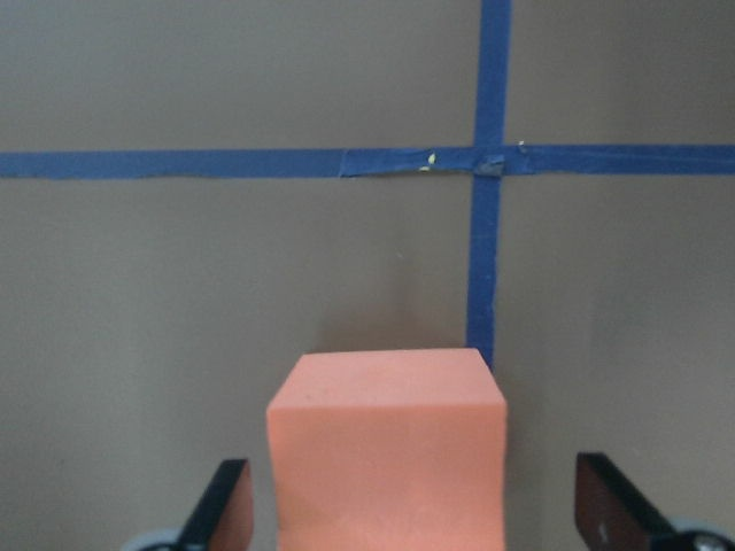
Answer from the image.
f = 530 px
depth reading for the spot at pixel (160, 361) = 7.8in
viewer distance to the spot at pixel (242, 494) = 5.4in
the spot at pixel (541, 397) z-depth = 7.5in
